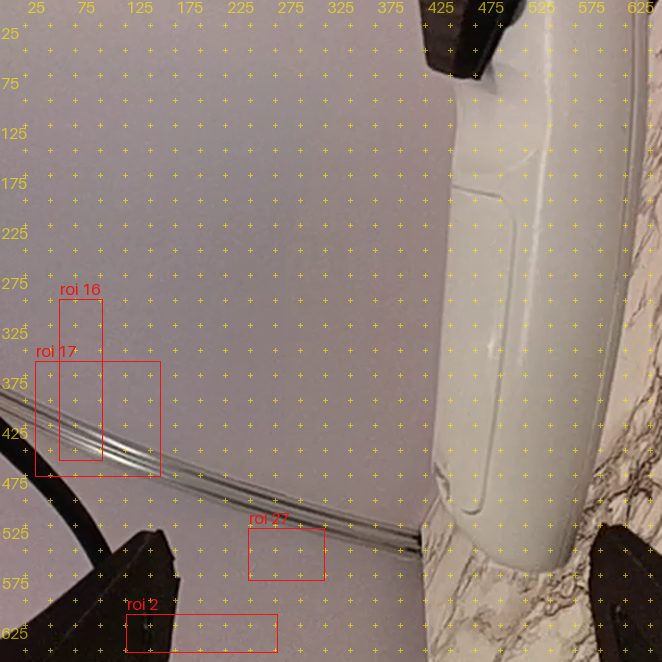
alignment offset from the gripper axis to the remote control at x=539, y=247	Right 2.3 centimeters, then up 5.7 centimeters.
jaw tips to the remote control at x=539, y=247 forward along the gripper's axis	1.1 centimeters.
